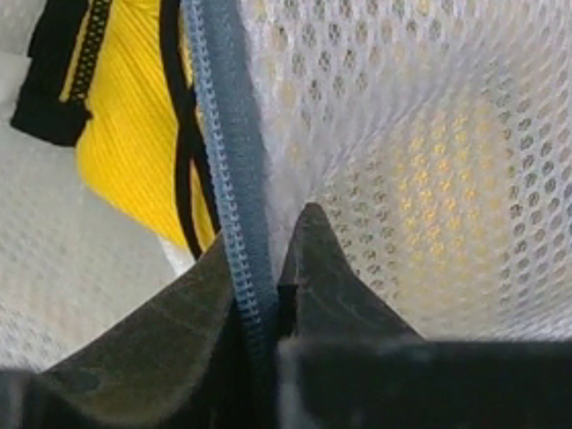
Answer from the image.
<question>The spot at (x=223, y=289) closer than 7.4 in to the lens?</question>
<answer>Yep.</answer>
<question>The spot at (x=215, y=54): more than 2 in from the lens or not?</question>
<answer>Yep.</answer>
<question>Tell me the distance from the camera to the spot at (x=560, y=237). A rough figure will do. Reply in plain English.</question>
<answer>I'd say 7 in.</answer>
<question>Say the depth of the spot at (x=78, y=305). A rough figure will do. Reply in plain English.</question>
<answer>9 in.</answer>
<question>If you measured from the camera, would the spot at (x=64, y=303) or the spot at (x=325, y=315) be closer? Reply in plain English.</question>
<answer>The spot at (x=325, y=315) sits closer.</answer>
